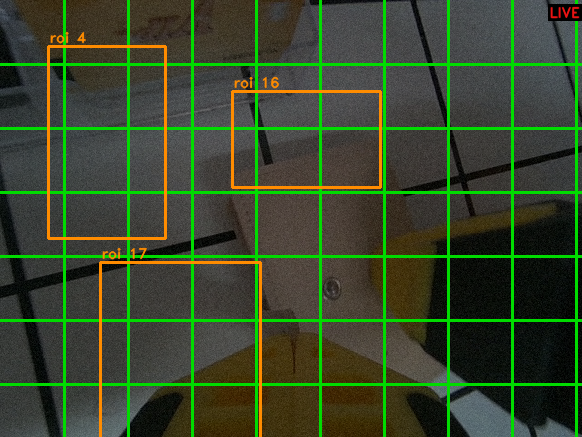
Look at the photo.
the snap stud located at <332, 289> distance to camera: 138mm
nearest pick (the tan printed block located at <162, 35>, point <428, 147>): the tan printed block located at <162, 35>
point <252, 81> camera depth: 159mm
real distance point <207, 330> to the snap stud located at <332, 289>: 52mm
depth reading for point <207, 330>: 142mm
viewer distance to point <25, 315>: 125mm
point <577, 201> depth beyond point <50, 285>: 81mm
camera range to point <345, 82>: 174mm
